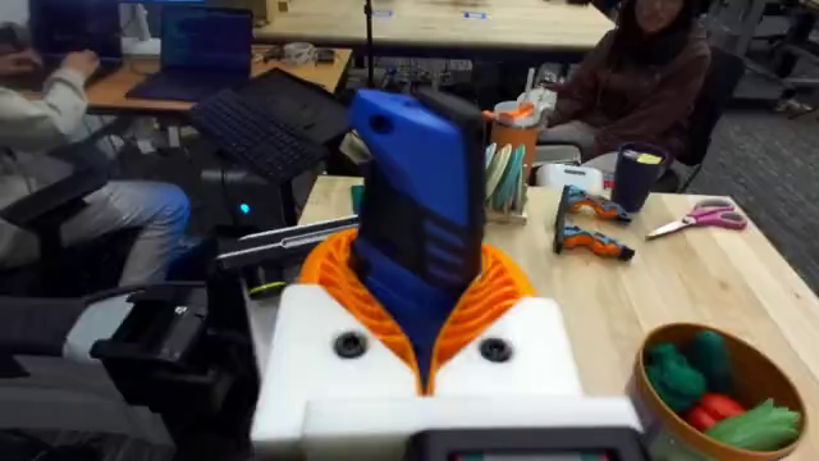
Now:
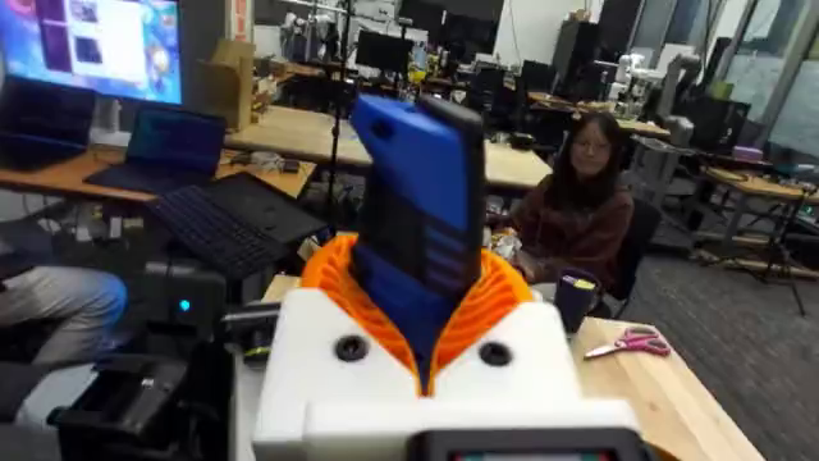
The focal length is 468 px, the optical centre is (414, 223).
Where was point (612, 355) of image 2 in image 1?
[679, 232]
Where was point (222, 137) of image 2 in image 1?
[250, 32]
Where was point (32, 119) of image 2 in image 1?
[66, 36]
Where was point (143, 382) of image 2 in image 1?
[177, 310]
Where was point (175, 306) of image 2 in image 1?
[236, 210]
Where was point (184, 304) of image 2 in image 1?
[244, 207]
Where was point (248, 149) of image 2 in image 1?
[280, 41]
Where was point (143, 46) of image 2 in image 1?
out of view
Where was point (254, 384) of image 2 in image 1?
[265, 320]
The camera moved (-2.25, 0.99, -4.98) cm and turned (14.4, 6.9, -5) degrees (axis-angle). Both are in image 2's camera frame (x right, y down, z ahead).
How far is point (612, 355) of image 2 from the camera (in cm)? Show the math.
Same point in image 1: (679, 232)
Lens distortion: small
Corrected for the turn = (679, 232) rotated by (-14.4, -6.9, 5) degrees = (611, 369)
Shift in y = 369 - 355 = 14 px
Pixels from centre = 369 - 223 = 146 px
Depth = (focal length · move down - pixels from centre · move ahead) / shift = (468 · 0.99 - 146 · (-4.98)) / 14 = (463.32 - (-727.08)) / 14 = 1190.4 / 14 = 85.0 cm
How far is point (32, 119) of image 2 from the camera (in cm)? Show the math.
Same point in image 1: (66, 36)
Lens distortion: small
Corrected for the turn = (66, 36) rotated by (-14.4, -6.9, 5) degrees = (15, 119)
Shift in x = 15 - 32 = -17 px
Pixels from centre = 15 - 414 = -399 px
Depth = (focal length · move right - pixels from centre · move ahead) / shift = (468 · (-2.25) - (-399) · (-4.98)) / (-17) = (-1053 - 1987.02) / (-17) = -3040.02 / (-17) = 178.8 cm
